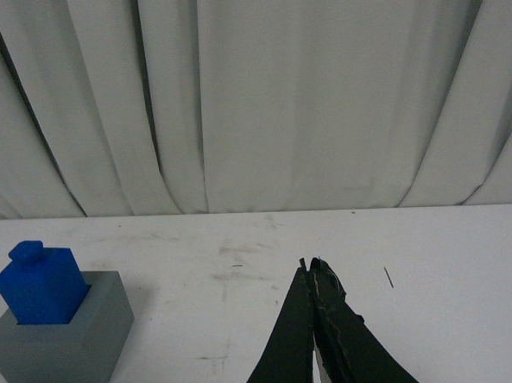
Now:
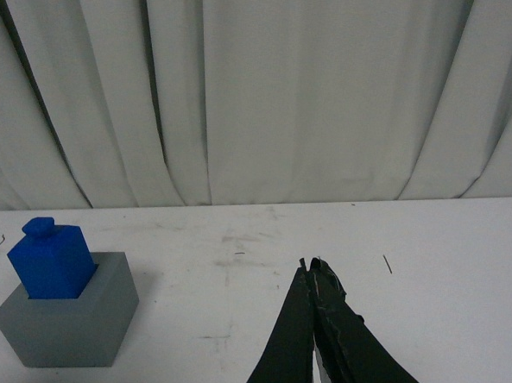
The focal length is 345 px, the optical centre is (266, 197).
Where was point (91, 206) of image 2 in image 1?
[85, 215]
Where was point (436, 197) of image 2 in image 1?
[437, 204]
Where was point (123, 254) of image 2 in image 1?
[116, 272]
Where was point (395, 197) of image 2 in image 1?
[396, 205]
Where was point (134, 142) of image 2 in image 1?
[128, 151]
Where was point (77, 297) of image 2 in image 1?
[68, 322]
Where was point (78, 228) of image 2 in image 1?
[68, 250]
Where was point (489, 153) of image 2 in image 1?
[492, 161]
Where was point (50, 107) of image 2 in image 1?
[40, 116]
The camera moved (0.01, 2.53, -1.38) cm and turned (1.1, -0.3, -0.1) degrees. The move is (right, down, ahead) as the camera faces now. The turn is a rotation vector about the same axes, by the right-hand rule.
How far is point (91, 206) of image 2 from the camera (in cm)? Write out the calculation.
In image 1: (85, 215)
Lens distortion: small
Corrected for the turn = (85, 215) rotated by (-1.1, 0.3, 0.1) degrees = (87, 221)
Shift in y = 221 − 206 = 15 px
Pixels from centre = 221 − 197 = 24 px
Depth = (focal length × move down − pixels from centre × move ahead) ÷ shift = (345 × 2.53 − 24 × (-1.38)) ÷ 15 = (872.85 − (-33.12)) ÷ 15 = 905.97 ÷ 15 = 60.4 cm
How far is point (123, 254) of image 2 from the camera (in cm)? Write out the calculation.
In image 1: (116, 272)
Lens distortion: small
Corrected for the turn = (116, 272) rotated by (-1.1, 0.3, 0.1) degrees = (117, 279)
Shift in y = 279 − 254 = 25 px
Pixels from centre = 279 − 197 = 82 px
Depth = (focal length × move down − pixels from centre × move ahead) ÷ shift = (345 × 2.53 − 82 × (-1.38)) ÷ 25 = (872.85 − (-113.16)) ÷ 25 = 986.01 ÷ 25 = 39.4 cm
